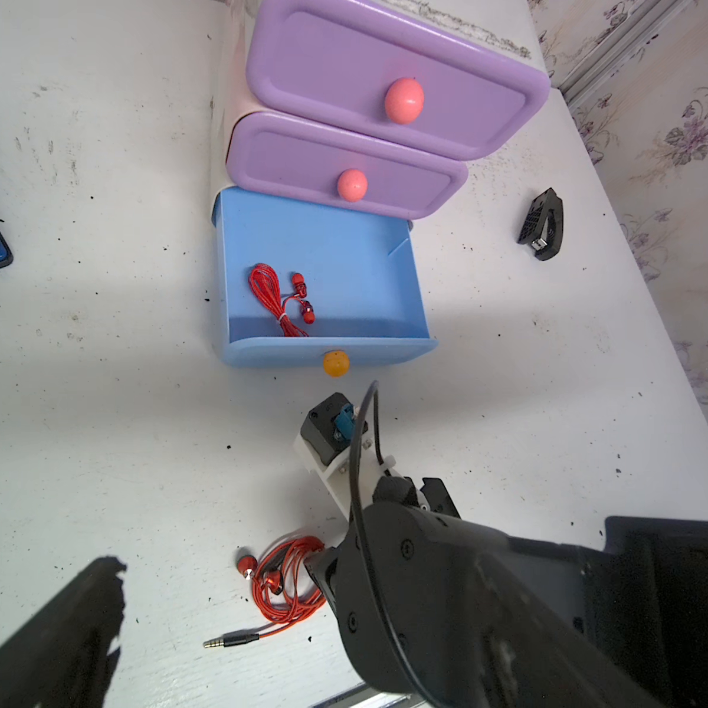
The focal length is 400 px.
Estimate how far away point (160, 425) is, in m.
0.32
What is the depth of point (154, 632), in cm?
28.2
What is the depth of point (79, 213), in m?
0.35
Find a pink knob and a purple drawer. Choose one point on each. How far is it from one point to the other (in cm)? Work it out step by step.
Pink knob: pixel (404, 94), depth ~ 24.3 cm
Purple drawer: pixel (329, 50), depth ~ 22.8 cm
Gap in the image plane ~ 4.9 cm
Depth gap = 24.3 - 22.8 = 1.5 cm
Total distance = sqrt(gap in the image plane**2 + depth gap**2) = sqrt(4.9**2 + 1.5**2) = 5.1 cm
